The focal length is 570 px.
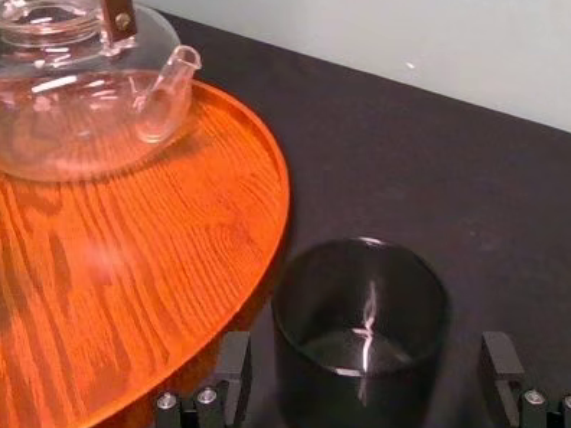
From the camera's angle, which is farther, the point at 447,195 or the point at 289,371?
the point at 447,195

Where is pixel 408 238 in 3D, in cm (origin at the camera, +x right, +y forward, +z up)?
(7.1, 32.1, -1.4)

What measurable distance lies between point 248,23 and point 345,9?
11.4 centimetres

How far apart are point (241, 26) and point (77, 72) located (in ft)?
0.86

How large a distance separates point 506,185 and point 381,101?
0.13 metres

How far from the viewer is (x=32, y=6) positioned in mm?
335

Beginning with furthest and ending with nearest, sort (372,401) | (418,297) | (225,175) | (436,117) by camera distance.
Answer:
(436,117), (225,175), (418,297), (372,401)

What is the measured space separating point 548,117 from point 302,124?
0.19 m

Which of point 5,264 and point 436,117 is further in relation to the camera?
point 436,117

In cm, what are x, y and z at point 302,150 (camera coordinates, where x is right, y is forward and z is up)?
(1.2, 39.4, 4.4)

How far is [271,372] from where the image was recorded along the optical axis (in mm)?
258

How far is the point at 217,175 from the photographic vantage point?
0.37 m

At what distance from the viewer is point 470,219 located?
33.1 cm

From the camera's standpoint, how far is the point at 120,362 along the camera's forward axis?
0.863 feet

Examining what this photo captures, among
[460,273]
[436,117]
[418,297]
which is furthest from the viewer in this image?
[436,117]

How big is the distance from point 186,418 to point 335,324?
0.12 metres

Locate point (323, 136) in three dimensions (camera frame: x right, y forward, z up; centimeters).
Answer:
(2.8, 40.8, 5.6)

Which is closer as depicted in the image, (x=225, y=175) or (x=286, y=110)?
(x=225, y=175)

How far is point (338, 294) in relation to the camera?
25.1 cm

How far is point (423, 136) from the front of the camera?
0.40 meters

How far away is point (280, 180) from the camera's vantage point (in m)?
0.35

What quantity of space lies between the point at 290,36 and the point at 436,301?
1.210ft

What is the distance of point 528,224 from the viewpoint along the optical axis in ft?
1.07
